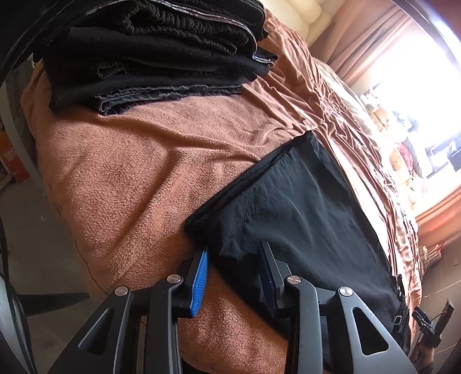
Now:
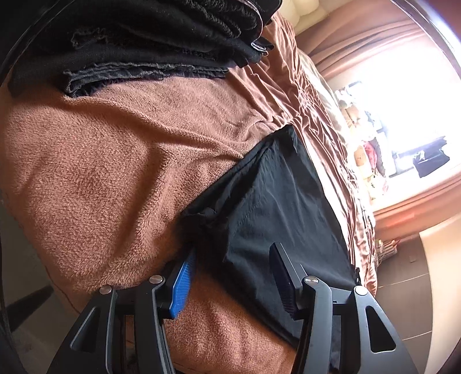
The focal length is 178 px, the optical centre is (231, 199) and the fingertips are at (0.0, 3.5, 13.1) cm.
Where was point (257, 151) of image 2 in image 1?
[274, 156]
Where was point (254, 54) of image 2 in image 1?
[259, 66]
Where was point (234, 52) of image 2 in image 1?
[240, 68]
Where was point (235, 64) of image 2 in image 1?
[246, 79]
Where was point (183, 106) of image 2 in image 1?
[200, 119]
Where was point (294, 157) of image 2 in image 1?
[317, 163]
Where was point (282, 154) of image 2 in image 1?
[303, 160]
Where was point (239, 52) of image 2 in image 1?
[244, 67]
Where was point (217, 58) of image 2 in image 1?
[228, 76]
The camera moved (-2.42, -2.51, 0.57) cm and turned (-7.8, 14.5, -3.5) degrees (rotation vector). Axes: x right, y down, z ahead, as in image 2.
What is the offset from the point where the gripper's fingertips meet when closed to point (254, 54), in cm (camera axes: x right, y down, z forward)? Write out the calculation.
Match in image 1: (259, 66)
Lens distortion: too large to triangulate
Estimated depth ≈ 16.8 cm
Right of the camera ≈ 3.0 cm
Down from the camera ≈ -18.4 cm
From the fingertips = (right, down, depth) - fingertips = (3.0, -18.4, 16.8) - (0.0, 3.5, 13.1) = (3.0, -21.9, 3.7) cm
Between the fingers? no
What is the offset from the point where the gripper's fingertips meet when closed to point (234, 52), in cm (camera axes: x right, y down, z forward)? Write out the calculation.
Match in image 1: (240, 68)
Lens distortion: too large to triangulate
Estimated depth ≈ 15.1 cm
Right of the camera ≈ 0.4 cm
Down from the camera ≈ -16.8 cm
From the fingertips = (right, down, depth) - fingertips = (0.4, -16.8, 15.1) - (0.0, 3.5, 13.1) = (0.4, -20.3, 2.0) cm
Between the fingers? no
